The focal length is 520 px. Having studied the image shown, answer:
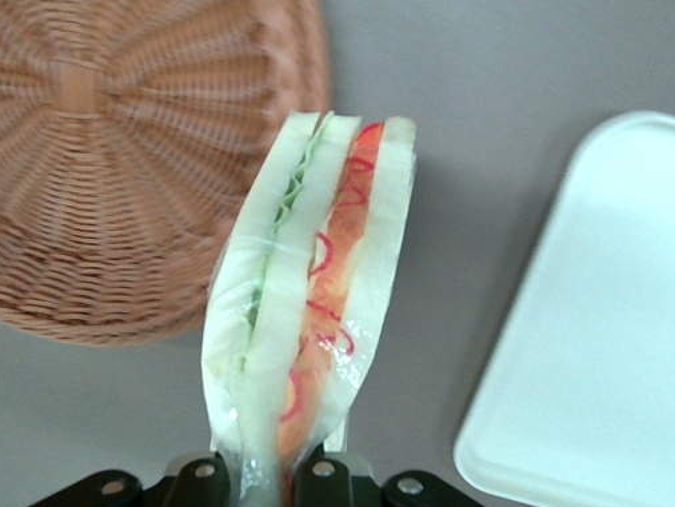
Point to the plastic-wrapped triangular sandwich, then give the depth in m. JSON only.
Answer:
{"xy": [307, 295], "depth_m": 0.131}

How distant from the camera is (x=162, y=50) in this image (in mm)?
282

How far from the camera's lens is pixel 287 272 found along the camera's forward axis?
133mm

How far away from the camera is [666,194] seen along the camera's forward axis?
0.979ft

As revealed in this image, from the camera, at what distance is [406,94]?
0.295m

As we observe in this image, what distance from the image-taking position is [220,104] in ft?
0.951

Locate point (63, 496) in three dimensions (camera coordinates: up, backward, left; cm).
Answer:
(-5.0, -10.3, 5.7)

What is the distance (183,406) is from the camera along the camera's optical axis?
38.3 cm

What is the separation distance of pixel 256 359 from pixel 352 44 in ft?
0.719

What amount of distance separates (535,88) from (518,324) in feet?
0.470

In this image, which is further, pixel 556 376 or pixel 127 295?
pixel 556 376

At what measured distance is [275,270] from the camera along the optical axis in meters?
0.133

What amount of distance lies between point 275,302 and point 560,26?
0.781ft

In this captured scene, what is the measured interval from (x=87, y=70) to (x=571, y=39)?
266 millimetres

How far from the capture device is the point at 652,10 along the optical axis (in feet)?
0.889

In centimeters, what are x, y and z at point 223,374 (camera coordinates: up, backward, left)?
(-2.9, -12.5, 2.8)

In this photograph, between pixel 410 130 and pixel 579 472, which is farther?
pixel 579 472
